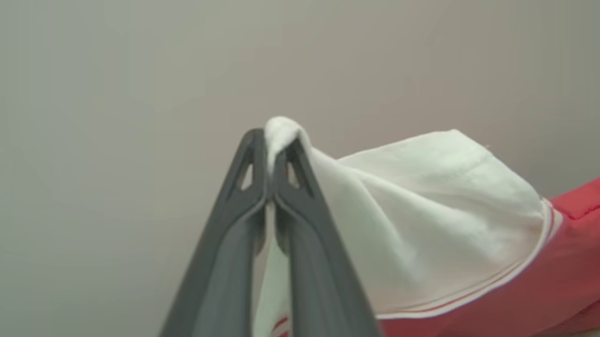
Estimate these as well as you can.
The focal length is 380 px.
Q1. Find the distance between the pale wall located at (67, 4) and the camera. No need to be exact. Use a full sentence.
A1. Relative to the camera, the pale wall located at (67, 4) sits at a depth of 9 in.

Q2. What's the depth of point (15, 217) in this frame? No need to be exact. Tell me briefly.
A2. Point (15, 217) appears at a camera distance of 12 in.

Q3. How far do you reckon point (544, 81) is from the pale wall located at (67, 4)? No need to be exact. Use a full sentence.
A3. The segment joining point (544, 81) and the pale wall located at (67, 4) has a length of 16 in.

